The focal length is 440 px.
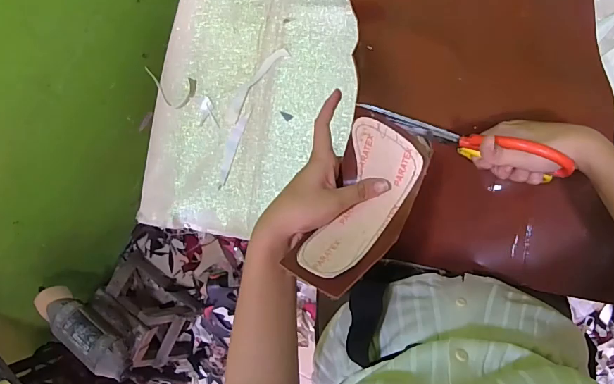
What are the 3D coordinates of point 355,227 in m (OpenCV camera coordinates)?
(0.044, 0.033, 0.399)

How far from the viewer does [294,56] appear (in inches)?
21.73

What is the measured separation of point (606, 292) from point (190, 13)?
0.677 meters

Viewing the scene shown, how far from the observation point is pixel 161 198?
592 mm

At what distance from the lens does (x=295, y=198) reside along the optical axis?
40.1 centimetres

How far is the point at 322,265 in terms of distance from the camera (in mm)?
371

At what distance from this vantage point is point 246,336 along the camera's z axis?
0.400 metres

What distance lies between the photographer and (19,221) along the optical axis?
88.7 centimetres

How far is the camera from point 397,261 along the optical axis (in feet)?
1.688

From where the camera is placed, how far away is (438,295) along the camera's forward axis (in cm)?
42.1

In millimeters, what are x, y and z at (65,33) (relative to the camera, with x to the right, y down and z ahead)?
(-481, -269, 707)

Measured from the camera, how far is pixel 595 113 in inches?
17.11

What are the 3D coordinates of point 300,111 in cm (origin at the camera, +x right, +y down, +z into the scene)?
(-0.8, -10.3, 55.1)
